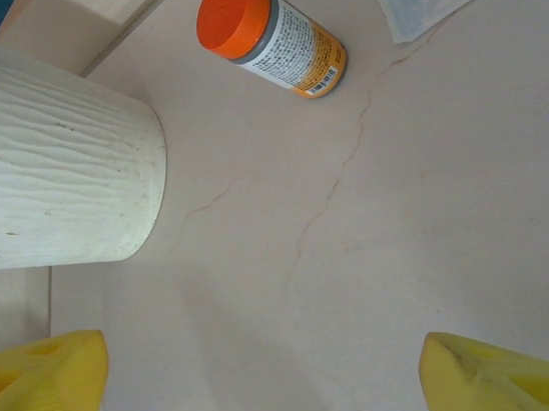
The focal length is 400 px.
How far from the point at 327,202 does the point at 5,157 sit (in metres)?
0.272

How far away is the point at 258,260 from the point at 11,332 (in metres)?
0.575

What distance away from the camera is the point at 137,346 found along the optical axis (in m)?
0.467

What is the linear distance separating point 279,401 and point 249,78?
0.292 metres

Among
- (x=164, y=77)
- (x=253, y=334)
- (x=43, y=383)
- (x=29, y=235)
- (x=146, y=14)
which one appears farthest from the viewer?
(x=146, y=14)

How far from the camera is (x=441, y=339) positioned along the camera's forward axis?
0.284 ft

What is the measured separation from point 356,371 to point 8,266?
35.9 cm

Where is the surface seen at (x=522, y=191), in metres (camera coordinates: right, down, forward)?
(0.138, -0.008, 0.223)

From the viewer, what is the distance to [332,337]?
0.292 m

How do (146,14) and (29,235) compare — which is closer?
(29,235)

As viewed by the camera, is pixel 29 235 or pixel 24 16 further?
pixel 24 16

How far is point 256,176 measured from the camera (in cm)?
36.2

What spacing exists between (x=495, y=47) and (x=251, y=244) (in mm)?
232

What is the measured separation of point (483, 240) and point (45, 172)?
1.166 ft

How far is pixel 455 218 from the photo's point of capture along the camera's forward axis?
24.5cm

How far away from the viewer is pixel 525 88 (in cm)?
22.7

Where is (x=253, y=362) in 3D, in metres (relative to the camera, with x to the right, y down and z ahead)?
(-0.018, 0.137, 0.340)

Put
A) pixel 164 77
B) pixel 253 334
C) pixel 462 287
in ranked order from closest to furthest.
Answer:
pixel 462 287 → pixel 253 334 → pixel 164 77

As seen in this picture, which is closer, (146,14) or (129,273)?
(129,273)

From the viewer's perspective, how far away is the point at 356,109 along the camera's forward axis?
299mm

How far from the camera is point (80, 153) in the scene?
0.376 meters

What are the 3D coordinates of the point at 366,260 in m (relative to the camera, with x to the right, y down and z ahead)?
(0.065, 0.039, 0.281)

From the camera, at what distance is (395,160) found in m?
0.275
